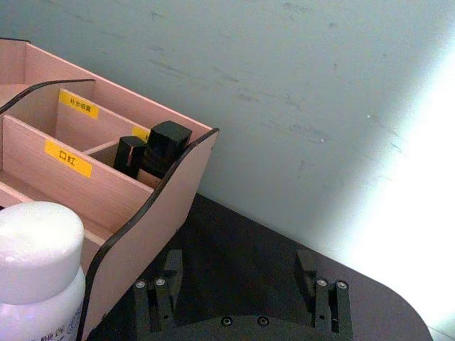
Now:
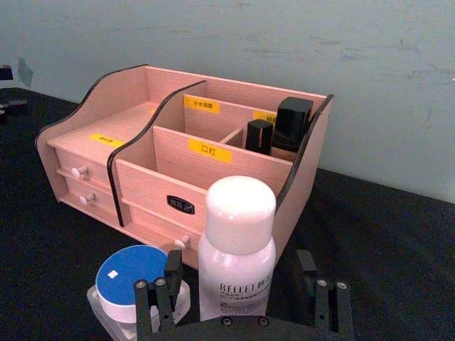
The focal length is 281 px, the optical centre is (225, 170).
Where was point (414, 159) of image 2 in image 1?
[285, 203]
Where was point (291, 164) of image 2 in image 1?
[151, 191]
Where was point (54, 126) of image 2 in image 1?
out of view
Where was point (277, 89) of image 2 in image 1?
[167, 110]
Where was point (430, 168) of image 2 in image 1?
[296, 213]
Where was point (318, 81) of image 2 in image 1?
[214, 111]
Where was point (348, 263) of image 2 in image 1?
[198, 299]
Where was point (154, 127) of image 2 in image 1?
[5, 116]
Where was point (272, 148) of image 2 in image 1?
[140, 170]
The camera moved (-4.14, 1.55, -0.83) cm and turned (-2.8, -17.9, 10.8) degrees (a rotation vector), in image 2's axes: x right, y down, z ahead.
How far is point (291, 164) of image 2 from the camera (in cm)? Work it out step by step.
Same point in image 1: (151, 191)
Lens distortion: small
Without the rotation = (151, 191) rotated by (2.8, 17.9, -10.8) degrees = (244, 182)
Shift in x = 244 - 291 = -47 px
Pixels from centre = 244 - 225 = 19 px
Depth = (focal length * move right - pixels from centre * move ahead) / shift = (281 * (-4.14) - 19 * (-0.83)) / (-47) = (-1163.34 - (-15.77)) / (-47) = -1147.57 / (-47) = 24.4 cm
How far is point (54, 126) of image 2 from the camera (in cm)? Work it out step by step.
Same point in image 1: out of view, so can't triangulate
Estimated depth ~ 32.0 cm
